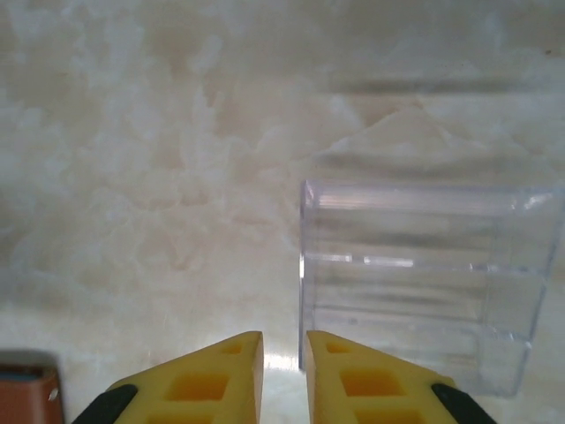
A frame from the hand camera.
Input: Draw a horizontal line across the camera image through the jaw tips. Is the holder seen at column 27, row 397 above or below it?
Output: In the camera image, the holder seen at column 27, row 397 is below the jaw tips.
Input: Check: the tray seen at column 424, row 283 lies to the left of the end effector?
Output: No.
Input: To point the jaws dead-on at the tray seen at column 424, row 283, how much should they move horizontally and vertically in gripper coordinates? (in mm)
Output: You'd move 84 millimeters right and 53 millimeters down.
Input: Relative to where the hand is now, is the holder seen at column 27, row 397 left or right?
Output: Should be left.
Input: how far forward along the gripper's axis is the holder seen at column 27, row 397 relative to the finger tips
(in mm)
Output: 97 millimeters more.
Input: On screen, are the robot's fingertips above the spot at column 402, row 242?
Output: No.
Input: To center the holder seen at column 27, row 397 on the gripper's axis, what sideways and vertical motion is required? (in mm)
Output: Shift 183 millimeters left and 152 millimeters down.
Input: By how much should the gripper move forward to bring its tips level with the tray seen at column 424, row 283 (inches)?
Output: About 4 inches, forward only.
